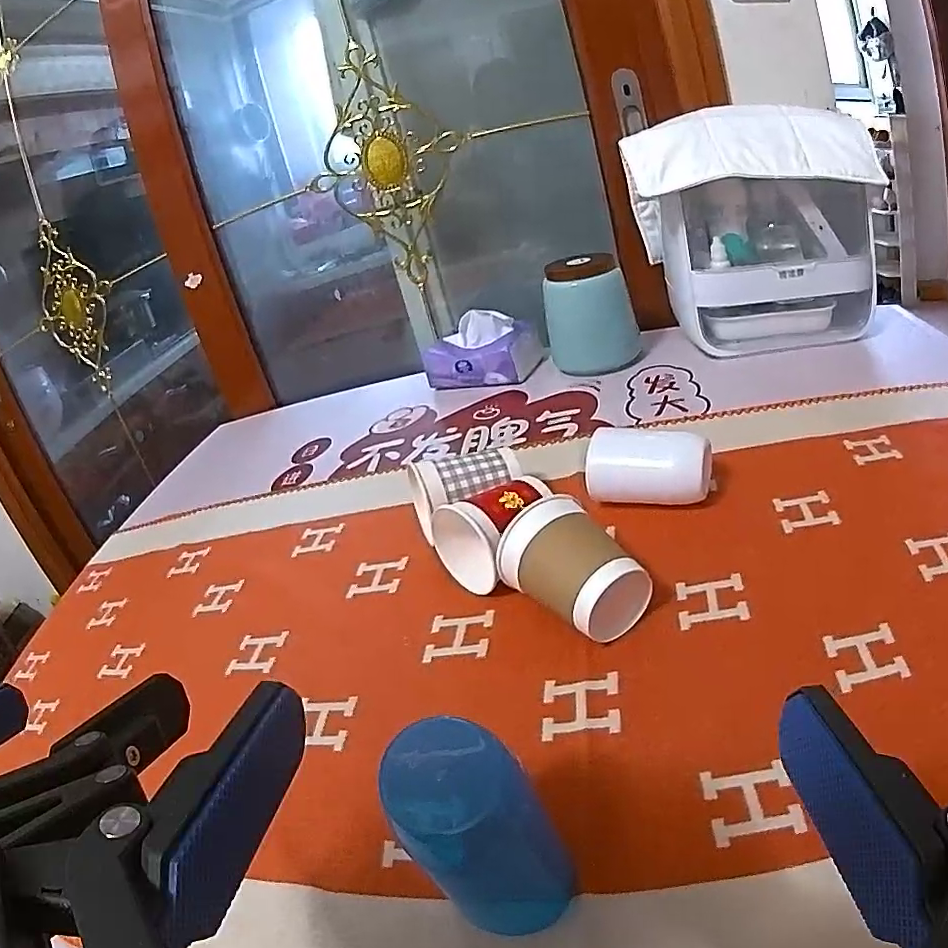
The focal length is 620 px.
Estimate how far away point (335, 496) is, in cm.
64.3
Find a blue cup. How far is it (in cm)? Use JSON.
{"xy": [474, 827], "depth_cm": 19.9}
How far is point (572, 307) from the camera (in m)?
0.709
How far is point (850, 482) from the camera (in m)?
0.469
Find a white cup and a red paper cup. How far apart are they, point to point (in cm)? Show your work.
White cup: pixel (646, 466), depth ≈ 47.4 cm
Red paper cup: pixel (489, 521), depth ≈ 43.1 cm
Difference across the image ≈ 12.6 cm
Depth difference = 47.4 − 43.1 = 4.3 cm
Straight-line distance = √(difference across the image² + depth difference²) = √(12.6² + 4.3²) = 13.3 cm
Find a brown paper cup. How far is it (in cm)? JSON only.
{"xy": [574, 566], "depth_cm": 37.7}
